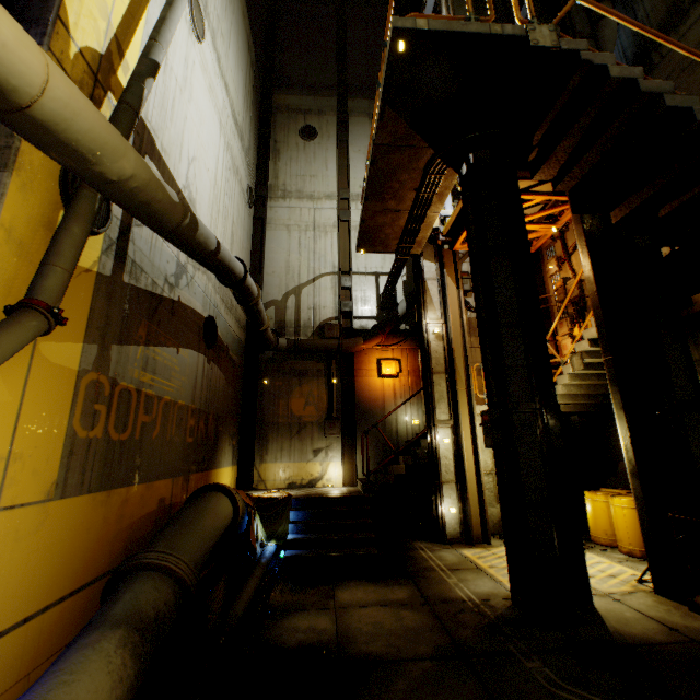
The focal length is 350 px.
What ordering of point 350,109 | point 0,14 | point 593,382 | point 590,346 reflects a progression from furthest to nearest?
point 350,109, point 593,382, point 590,346, point 0,14

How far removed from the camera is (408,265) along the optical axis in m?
14.0

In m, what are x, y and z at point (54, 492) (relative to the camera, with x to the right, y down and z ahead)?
(-3.11, 1.50, 3.68)

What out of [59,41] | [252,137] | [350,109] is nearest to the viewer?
[59,41]

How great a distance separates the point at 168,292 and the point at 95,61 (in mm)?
3256

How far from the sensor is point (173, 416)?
657 cm

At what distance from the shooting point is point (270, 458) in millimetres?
11719

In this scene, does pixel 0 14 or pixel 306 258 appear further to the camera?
pixel 306 258

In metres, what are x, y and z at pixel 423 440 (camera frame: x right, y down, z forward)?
(2.17, 2.65, 10.27)

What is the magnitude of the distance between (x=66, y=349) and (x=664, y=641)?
26.3 feet

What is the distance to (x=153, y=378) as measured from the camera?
229 inches

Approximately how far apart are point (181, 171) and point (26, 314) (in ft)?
17.0

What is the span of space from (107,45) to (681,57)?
12463 millimetres

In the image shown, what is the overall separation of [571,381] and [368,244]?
6.95m

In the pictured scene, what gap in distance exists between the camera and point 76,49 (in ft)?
13.1

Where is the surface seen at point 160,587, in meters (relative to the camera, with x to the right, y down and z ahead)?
(-1.97, 2.47, 3.63)

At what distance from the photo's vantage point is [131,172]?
2977 mm

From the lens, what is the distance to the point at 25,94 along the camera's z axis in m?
1.98

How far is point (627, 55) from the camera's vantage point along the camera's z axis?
10.2 metres

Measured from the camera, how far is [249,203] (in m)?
13.0

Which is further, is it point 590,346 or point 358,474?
point 358,474

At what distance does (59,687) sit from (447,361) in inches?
372

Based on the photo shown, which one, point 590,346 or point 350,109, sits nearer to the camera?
point 590,346
